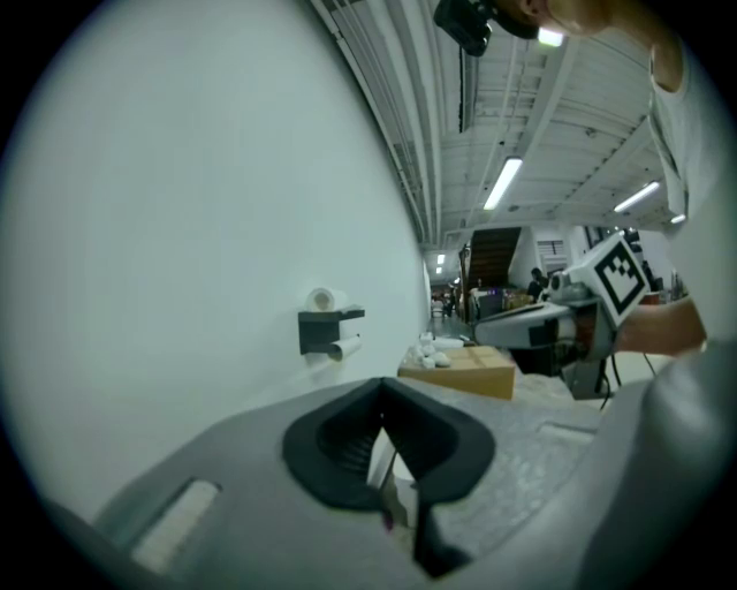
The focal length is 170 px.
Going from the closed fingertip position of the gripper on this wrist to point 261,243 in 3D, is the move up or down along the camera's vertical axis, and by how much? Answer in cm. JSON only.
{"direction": "up", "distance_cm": 14.2}

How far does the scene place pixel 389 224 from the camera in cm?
126.4

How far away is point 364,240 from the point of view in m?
0.764

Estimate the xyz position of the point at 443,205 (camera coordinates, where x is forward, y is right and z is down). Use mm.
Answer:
(2610, 1202, -1473)

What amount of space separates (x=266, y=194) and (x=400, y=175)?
1.811 m

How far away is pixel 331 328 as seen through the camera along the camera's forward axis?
0.450m

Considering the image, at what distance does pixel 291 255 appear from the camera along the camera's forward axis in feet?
1.141

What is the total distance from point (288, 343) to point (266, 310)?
0.084 meters

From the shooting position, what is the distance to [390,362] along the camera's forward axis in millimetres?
1010

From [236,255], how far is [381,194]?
113.7 centimetres

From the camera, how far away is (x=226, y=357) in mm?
199

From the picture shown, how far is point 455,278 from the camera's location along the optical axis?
450.1 cm

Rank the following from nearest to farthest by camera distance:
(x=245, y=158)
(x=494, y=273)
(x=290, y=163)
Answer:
(x=245, y=158)
(x=290, y=163)
(x=494, y=273)

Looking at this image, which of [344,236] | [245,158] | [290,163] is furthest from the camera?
[344,236]

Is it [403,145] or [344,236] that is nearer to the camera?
[344,236]

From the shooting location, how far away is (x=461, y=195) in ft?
7.612

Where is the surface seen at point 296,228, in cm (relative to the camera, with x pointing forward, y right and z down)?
(36.2, -17.1, -14.7)

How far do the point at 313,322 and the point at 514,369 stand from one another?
1215mm

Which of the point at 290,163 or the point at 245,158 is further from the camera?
the point at 290,163

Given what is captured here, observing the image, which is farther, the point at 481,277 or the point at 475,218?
the point at 481,277

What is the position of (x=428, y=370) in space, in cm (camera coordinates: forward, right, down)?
(100.6, 35.5, 48.1)

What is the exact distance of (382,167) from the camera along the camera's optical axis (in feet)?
4.034

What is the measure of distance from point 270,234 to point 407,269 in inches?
63.83

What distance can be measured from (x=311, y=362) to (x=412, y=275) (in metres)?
1.943

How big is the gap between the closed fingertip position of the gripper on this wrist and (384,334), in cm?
83.9

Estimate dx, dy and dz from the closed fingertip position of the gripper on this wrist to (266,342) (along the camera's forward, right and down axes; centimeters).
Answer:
(16.2, -19.3, 3.3)

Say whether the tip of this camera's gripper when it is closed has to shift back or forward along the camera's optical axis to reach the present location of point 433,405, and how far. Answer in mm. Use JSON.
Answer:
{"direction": "back", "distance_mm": 43}
